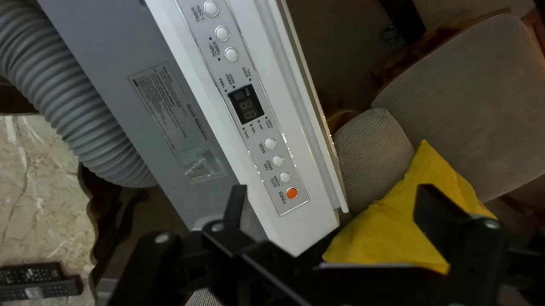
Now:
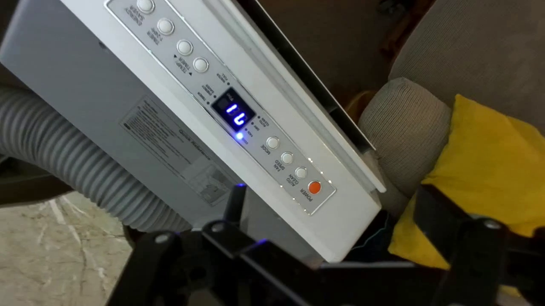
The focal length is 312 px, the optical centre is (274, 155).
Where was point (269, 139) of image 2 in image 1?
[268, 140]
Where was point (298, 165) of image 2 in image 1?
[285, 169]
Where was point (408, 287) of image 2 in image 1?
on the gripper
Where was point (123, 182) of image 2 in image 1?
[98, 126]
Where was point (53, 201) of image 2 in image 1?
[9, 118]
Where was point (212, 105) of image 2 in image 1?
[228, 94]
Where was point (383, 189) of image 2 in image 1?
[346, 210]
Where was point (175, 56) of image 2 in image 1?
[210, 38]
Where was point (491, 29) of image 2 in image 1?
[469, 93]
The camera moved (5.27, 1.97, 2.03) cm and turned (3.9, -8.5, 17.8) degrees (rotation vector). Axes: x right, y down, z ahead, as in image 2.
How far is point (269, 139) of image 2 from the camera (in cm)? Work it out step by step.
Same point in image 1: (268, 140)
Lens distortion: small
Without the rotation = (268, 140) rotated by (-3.9, 8.5, -17.8) degrees = (313, 156)
Disparity in x = 313 - 269 = 44 px
Pixels from centre = 313 - 274 = 39 px
Depth = (focal length × move right - pixels from centre × move ahead) / disparity = (312 × 5.27 - 39 × 2.03) / 44 = (1644.24 - 79.17) / 44 = 1565.07 / 44 = 35.6 cm
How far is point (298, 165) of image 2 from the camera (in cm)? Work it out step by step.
Same point in image 1: (285, 169)
Lens distortion: small
Without the rotation = (285, 169) rotated by (-3.9, 8.5, -17.8) degrees = (339, 179)
Disparity in x = 339 - 298 = 41 px
Pixels from centre = 339 - 274 = 65 px
Depth = (focal length × move right - pixels from centre × move ahead) / disparity = (312 × 5.27 - 65 × 2.03) / 41 = (1644.24 - 131.95) / 41 = 1512.29 / 41 = 36.9 cm
